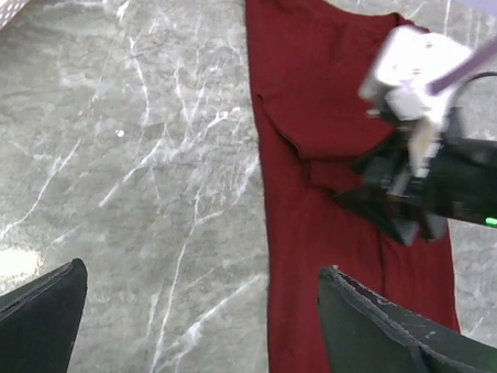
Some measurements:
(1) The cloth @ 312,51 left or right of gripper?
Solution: Right
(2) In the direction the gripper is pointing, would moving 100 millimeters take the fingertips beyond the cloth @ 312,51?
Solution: Nope
